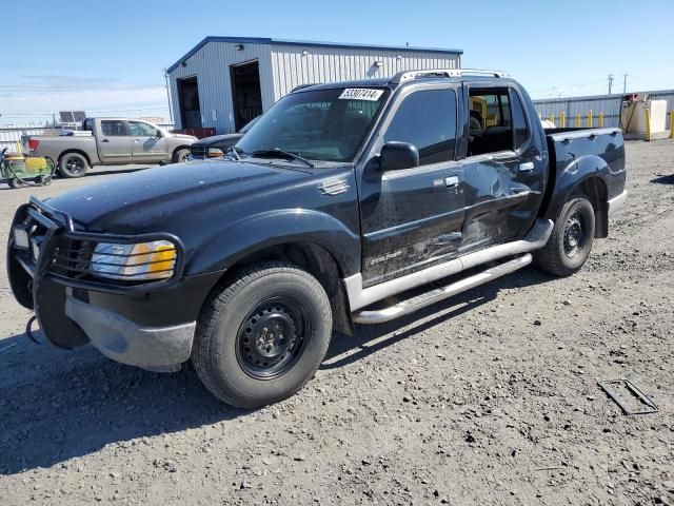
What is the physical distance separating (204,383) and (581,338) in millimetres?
2779

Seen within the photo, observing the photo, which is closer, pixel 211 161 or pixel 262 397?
pixel 262 397

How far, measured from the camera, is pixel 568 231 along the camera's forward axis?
5.29 meters

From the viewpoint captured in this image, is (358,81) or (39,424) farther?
(358,81)

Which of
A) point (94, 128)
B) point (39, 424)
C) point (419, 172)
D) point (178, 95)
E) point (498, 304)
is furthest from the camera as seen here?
point (178, 95)

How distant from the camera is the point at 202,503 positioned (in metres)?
2.47

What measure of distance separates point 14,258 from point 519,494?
11.0ft

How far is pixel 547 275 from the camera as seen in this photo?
550cm

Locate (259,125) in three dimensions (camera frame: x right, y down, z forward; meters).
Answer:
(-0.65, -1.06, 4.48)

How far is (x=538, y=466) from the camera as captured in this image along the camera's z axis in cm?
262

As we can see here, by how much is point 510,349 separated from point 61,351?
332 centimetres

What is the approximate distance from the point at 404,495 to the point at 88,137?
654 inches

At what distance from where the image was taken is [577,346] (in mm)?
3904

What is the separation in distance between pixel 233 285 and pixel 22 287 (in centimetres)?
164

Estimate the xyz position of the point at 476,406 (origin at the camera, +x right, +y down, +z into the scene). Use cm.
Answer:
(83, 91, 318)

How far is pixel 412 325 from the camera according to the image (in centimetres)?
436

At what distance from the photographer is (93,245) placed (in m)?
2.84

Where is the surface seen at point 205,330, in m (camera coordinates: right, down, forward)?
(-0.70, 0.42, 2.87)

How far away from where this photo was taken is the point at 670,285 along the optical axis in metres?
5.00

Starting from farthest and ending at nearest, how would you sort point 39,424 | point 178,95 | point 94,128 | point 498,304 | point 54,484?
point 178,95
point 94,128
point 498,304
point 39,424
point 54,484

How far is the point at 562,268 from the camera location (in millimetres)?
5293

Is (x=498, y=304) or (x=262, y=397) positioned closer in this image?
(x=262, y=397)

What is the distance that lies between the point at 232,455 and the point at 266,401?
452 millimetres
